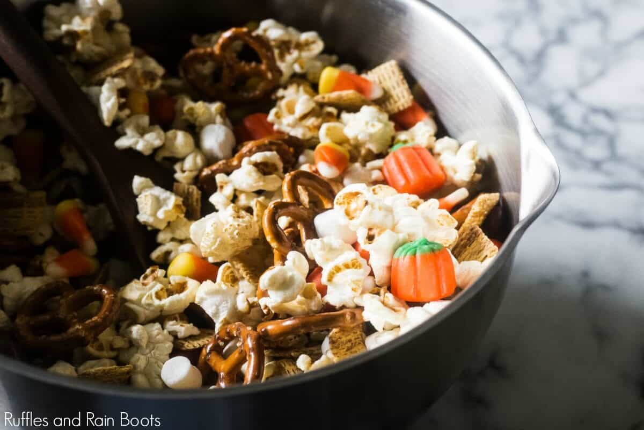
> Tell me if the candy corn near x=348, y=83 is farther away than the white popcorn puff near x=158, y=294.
yes
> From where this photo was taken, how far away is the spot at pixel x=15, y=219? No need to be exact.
about 15 in
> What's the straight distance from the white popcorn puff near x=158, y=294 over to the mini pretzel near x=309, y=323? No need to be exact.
about 2 in
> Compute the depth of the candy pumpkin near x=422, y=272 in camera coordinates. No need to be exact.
about 13 in
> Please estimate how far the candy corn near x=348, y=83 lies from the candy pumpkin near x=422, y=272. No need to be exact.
about 4 in
